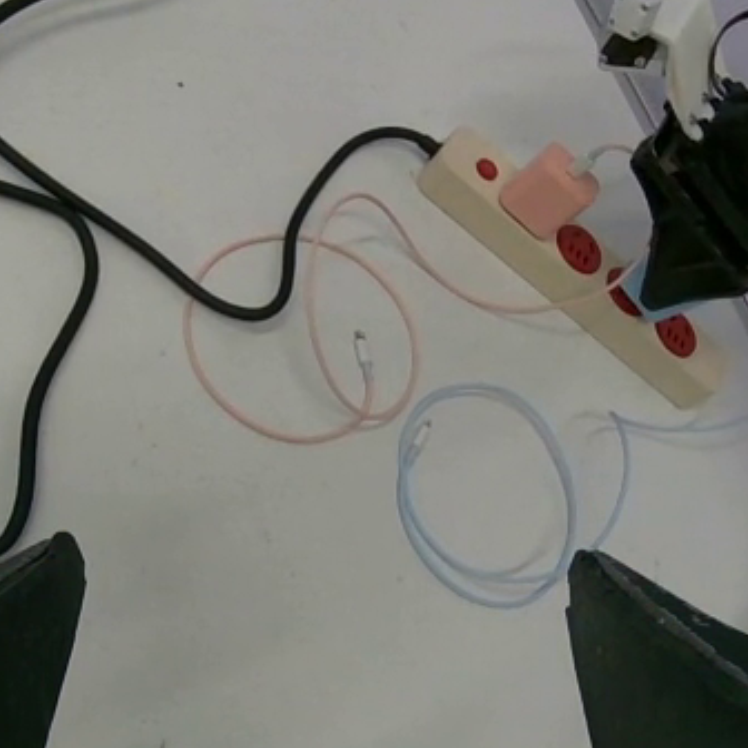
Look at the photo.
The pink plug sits 52.4 centimetres from the camera.
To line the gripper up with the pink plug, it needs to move 11.5 centimetres to the right.
